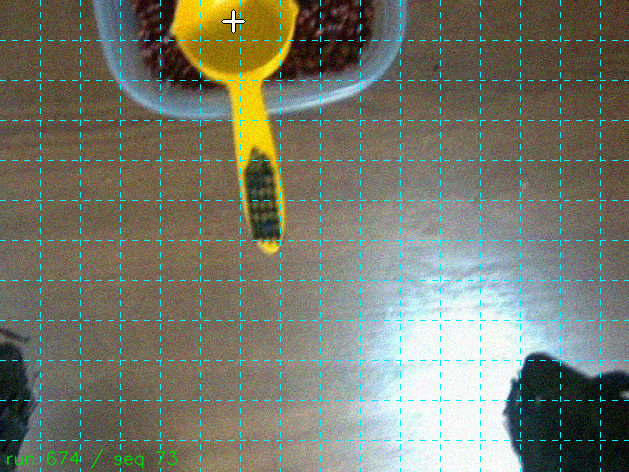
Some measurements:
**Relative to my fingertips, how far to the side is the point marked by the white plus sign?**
2.4 centimetres left.

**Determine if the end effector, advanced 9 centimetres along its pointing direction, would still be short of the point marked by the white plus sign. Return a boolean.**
true

